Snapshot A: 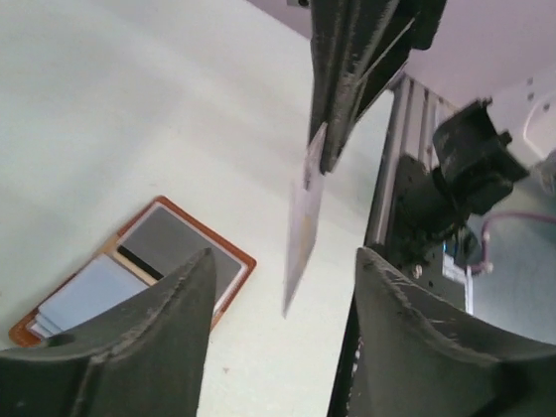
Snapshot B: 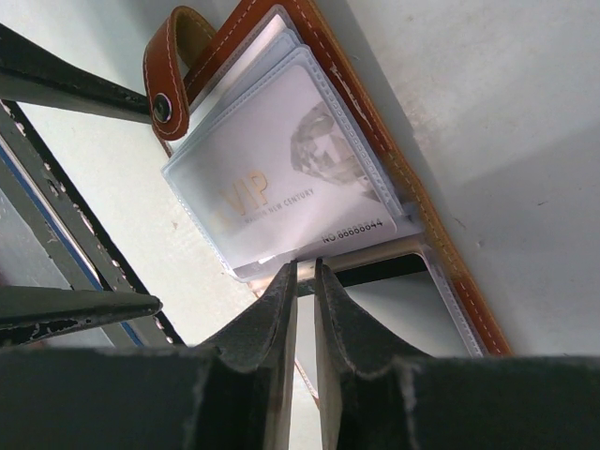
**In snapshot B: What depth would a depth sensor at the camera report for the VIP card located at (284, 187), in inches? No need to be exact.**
Roughly 5 inches from the viewpoint.

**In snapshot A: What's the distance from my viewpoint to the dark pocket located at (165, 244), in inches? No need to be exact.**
Looks like 13 inches.

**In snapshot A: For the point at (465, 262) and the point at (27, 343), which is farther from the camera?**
the point at (465, 262)

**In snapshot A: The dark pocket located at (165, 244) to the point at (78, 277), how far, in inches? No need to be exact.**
Straight line: 3 inches.

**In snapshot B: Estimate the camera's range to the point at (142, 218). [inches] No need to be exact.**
About 9 inches from the camera.

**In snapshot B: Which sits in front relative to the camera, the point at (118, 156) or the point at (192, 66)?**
That would be the point at (192, 66).

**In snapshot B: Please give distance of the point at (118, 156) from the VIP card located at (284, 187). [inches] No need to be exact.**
Around 5 inches.

